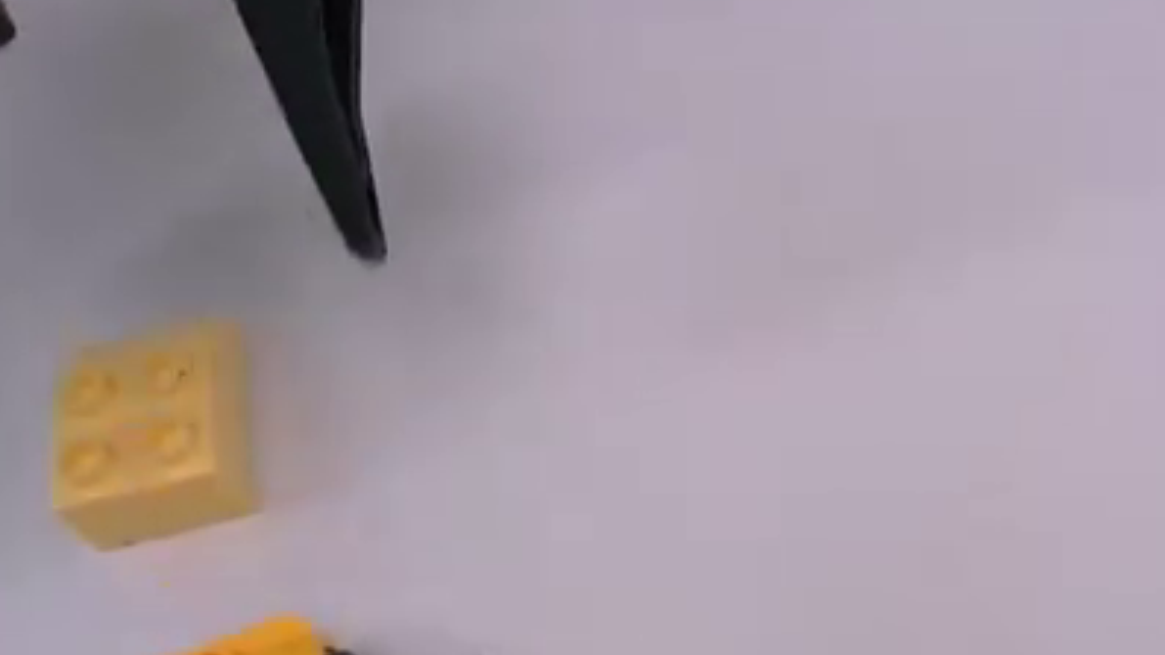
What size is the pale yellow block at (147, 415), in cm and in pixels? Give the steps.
Actual size ≈ 4.1 cm
Edges: (141, 339), (158, 535)
Size in the image = √((158 - 141)² + (535 - 339)²) = 197 px
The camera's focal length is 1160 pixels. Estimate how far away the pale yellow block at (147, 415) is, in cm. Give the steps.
Distance from the camera = focal length × actual size / size in the image = 1160 × 4.1 / 197 = 24.1 cm
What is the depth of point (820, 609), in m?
0.224
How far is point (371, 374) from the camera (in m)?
0.253
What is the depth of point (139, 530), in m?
0.230
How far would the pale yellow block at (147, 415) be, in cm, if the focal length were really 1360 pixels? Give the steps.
Distance from the camera = focal length × actual size / size in the image = 1360 × 4.1 / 197 = 28.3 cm
